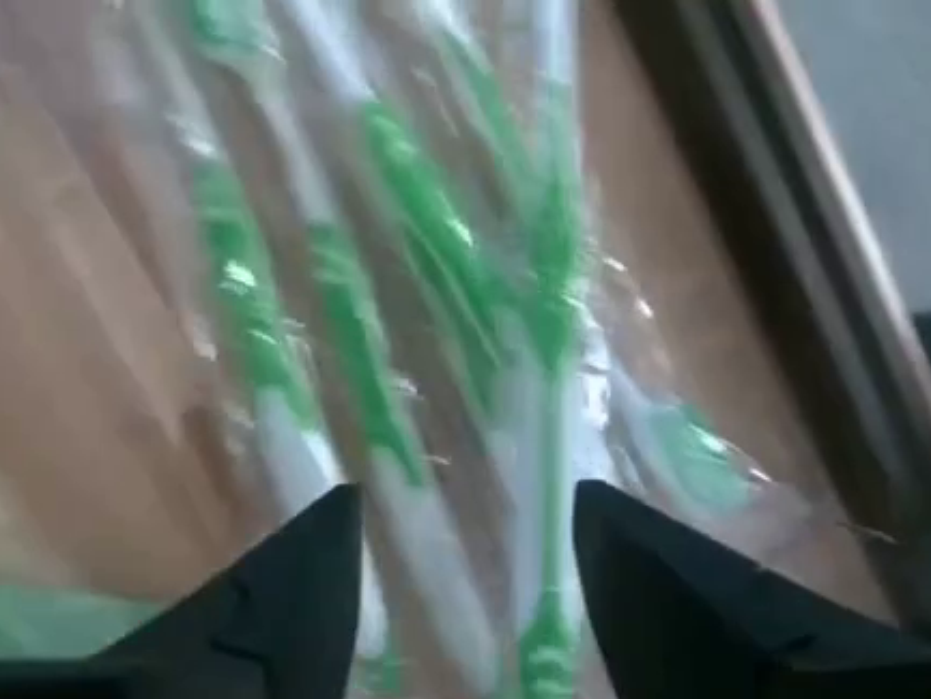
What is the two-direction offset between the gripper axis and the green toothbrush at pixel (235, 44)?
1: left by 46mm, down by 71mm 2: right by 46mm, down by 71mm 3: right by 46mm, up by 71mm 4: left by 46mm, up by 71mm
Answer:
4
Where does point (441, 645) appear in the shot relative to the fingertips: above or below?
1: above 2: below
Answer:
2
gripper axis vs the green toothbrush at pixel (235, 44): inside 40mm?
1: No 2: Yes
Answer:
1
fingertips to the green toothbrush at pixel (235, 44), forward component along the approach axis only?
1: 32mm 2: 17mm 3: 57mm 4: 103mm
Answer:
3
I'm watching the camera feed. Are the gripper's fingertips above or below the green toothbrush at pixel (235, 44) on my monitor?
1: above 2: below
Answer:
2
